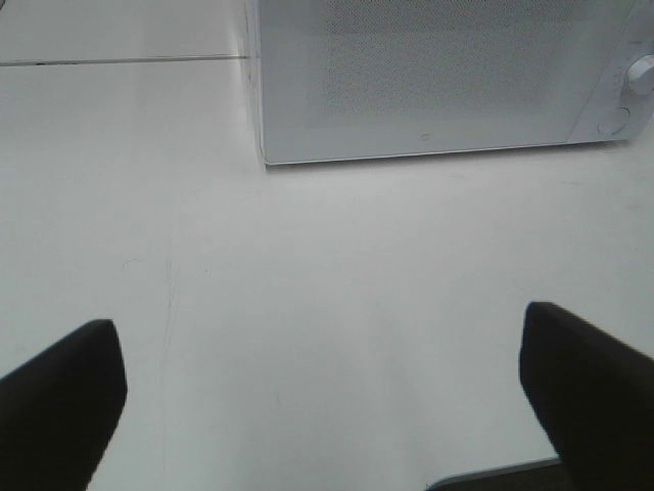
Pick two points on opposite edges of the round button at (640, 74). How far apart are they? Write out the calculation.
True size ≈ 3.9 cm
Edges: (640, 58), (640, 94)
Size in the image = 94 − 58 = 36 px
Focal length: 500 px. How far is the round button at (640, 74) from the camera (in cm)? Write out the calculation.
Depth = focal length × true size / size in the image = 500 × 3.9 / 36 = 54.2 cm
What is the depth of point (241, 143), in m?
0.587
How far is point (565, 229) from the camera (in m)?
0.518
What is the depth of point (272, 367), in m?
0.399
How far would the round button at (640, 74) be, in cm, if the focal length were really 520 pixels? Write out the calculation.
Depth = focal length × true size / size in the image = 520 × 3.9 / 36 = 56.3 cm
